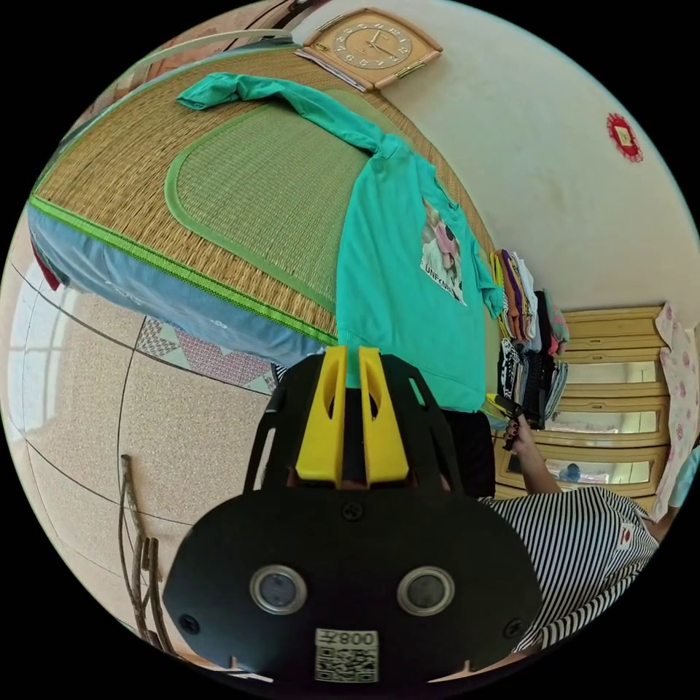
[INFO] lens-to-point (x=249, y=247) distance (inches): 8.3
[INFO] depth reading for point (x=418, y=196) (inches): 18.3
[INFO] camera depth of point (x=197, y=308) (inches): 8.2
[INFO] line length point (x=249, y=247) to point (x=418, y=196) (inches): 20.4
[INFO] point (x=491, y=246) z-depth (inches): 41.6
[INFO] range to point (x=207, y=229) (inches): 6.9
